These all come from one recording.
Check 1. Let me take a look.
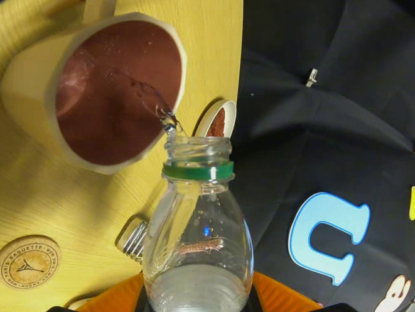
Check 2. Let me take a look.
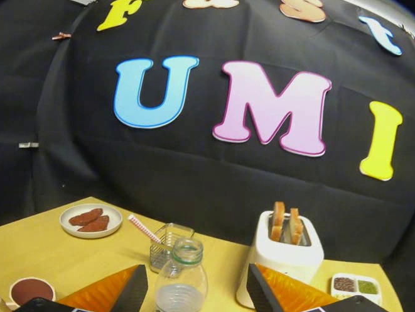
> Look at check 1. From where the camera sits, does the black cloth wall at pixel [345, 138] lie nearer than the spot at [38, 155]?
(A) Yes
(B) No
(B)
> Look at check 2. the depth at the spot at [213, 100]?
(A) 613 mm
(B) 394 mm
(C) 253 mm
(A)
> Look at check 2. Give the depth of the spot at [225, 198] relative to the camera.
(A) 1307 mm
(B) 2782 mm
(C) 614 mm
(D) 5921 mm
(C)
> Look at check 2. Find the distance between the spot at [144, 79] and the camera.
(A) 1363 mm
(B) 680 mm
(B)
